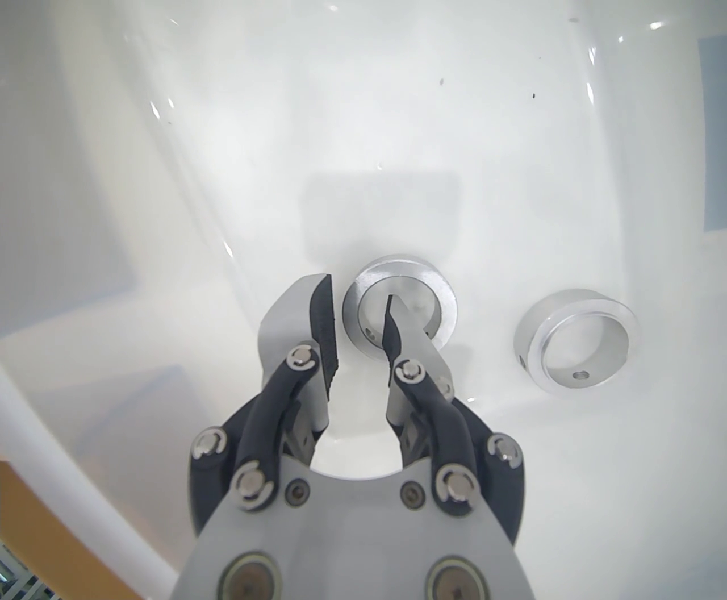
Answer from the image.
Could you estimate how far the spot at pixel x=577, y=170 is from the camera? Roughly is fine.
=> The spot at pixel x=577, y=170 sits about 11 cm away.
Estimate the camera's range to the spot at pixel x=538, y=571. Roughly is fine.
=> Somewhere near 19 cm.
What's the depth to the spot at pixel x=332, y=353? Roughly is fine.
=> The spot at pixel x=332, y=353 sits about 11 cm away.
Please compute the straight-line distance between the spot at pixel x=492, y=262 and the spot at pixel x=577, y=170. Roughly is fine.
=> Looks like 5 cm.
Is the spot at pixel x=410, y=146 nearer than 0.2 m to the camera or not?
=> yes
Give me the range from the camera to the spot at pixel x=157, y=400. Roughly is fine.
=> Looks like 17 cm.
